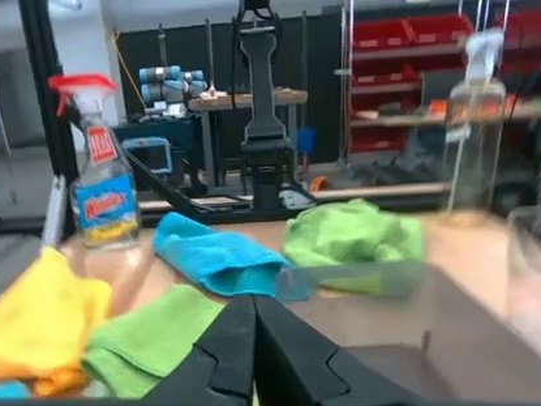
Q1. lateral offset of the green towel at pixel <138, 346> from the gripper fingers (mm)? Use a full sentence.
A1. For the fingers to line up with the green towel at pixel <138, 346>, the hand should shift 76 mm left.

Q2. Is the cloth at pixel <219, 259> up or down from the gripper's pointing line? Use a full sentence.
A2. For pointing at the cloth at pixel <219, 259>, the required vertical shift in gripper coordinates is down.

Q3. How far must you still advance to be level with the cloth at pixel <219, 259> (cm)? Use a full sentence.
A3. To be level with the cloth at pixel <219, 259>, the gripper must still advance 38.4 cm.

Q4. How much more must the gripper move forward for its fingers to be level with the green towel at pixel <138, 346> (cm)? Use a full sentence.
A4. Looking down the gripper's axis, the fingertips are behind the green towel at pixel <138, 346> by 20.9 cm.

